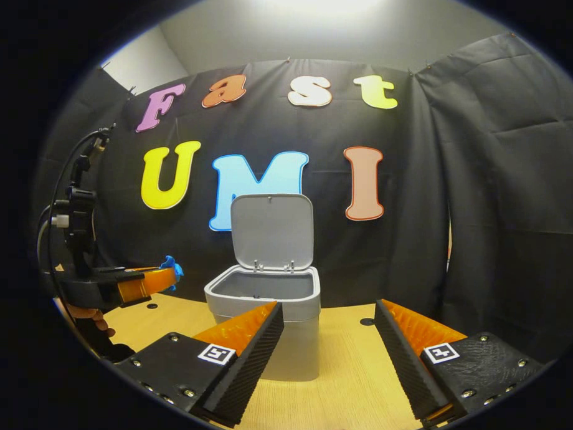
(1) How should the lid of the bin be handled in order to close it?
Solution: Push the raised lid forward and down gently, letting it pivot on its hinges.
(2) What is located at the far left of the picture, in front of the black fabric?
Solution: A black robotic arm
(3) Going by depth from the camera, is the open grey plastic bin at (302, 338) the nearer one relative to pixel (424, 310)?
Solution: yes
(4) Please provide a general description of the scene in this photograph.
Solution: A gripper with two black and orange jaws faces a grey bin with a raised lid on a light wooden surface. Behind it, colourful letters are mounted on a black fabric backdrop beneath a bright ceiling light. At the left, a black robotic arm with an orange gripper appears to hold a small blue item.
(5) Tell me the distance between the open grey plastic bin at (302, 338) and pixel (308, 241). Report lengths in inches. Number only.
Solution: 10.0
